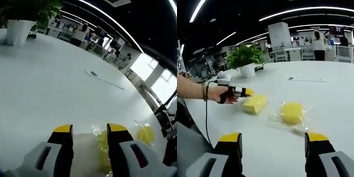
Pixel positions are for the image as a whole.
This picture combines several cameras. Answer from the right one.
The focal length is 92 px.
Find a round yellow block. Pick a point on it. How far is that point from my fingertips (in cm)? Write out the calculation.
Where the fingertips would meet: pixel (281, 131), depth: about 12.8 cm
Round yellow block: pixel (292, 113), depth: about 28.8 cm
Ahead = object depth - fingertip depth = 28.8 - 12.8 = 16.0 cm
Right of the fingertips: about 5.0 cm
Down from the fingertips: about 0.8 cm
Distance = sqrt(ahead^2 + right^2 + down^2) = sqrt(16.0^2 + 5.0^2 + 0.8^2) = 16.8 cm
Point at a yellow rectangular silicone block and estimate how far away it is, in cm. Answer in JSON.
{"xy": [255, 104], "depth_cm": 37.3}
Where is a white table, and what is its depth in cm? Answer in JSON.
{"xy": [342, 99], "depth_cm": 32.4}
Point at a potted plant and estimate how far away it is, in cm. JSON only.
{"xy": [247, 62], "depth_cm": 78.8}
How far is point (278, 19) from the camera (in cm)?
425.9
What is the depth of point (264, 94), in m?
0.515
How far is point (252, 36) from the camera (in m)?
5.167
